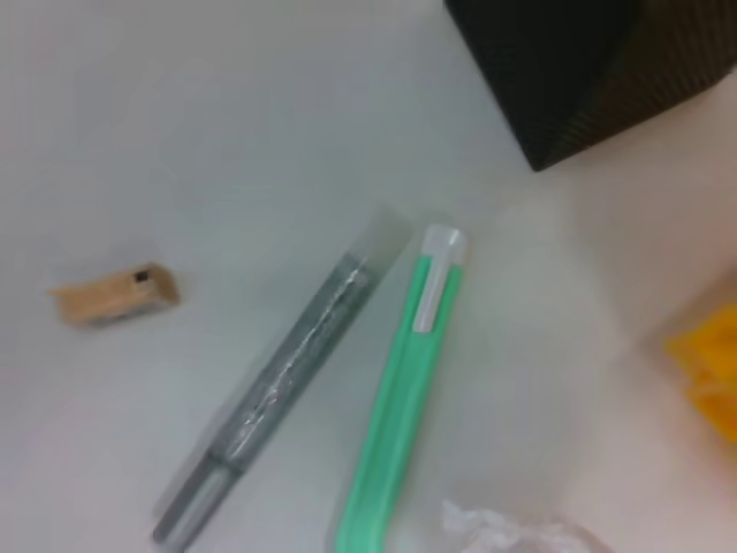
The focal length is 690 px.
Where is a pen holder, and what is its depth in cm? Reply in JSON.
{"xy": [576, 59], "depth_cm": 17.5}
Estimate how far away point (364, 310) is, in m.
0.236
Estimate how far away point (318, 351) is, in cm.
23.2
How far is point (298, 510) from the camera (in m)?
0.226
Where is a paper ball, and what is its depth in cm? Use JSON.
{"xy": [518, 533], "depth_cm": 22.2}
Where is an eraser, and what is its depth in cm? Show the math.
Position in the image: (116, 294)
Opposite edges: (109, 274), (121, 318)
Span in the image = √((121 − 109)² + (318 − 274)²) = 46 px
Real span ≈ 1.4 cm
Distance from the camera = focal length × real span / span in the image = 690 × 1.4 / 46 = 21.0 cm
